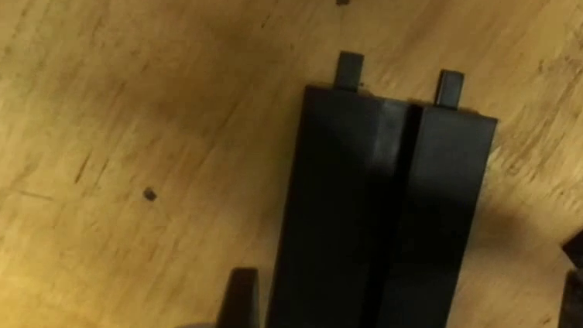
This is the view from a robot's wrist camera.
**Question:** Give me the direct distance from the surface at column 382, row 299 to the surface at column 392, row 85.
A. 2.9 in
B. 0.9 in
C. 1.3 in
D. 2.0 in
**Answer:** A

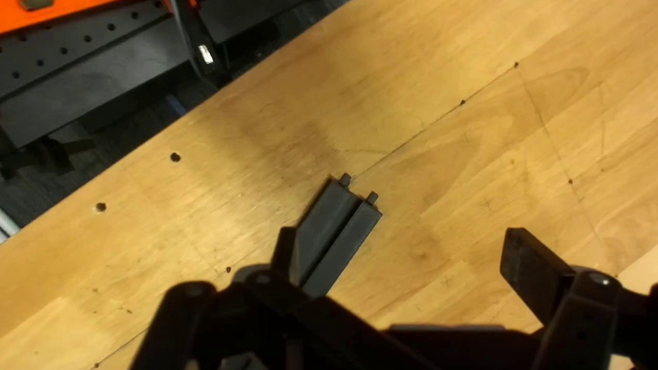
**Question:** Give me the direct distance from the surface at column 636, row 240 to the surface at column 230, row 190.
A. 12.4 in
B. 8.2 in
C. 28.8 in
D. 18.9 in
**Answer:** D

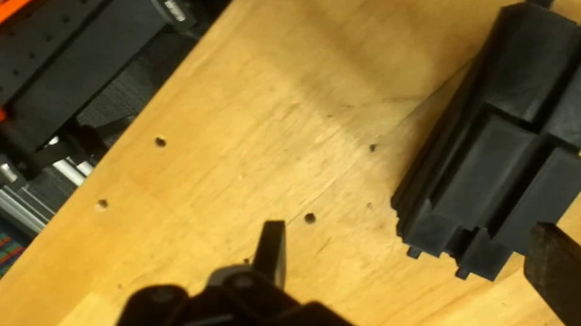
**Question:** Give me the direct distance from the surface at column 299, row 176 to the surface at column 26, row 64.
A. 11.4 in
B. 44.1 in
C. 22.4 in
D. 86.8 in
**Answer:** A

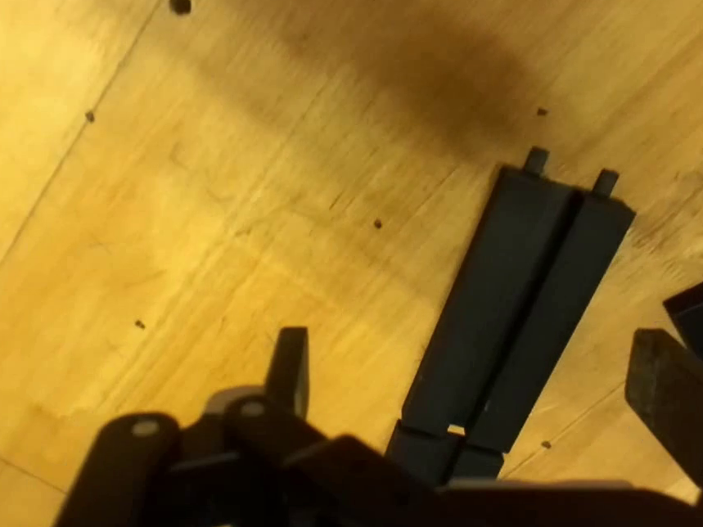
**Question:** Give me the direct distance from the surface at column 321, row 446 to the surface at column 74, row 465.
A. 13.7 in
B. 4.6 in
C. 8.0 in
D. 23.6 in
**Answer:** A

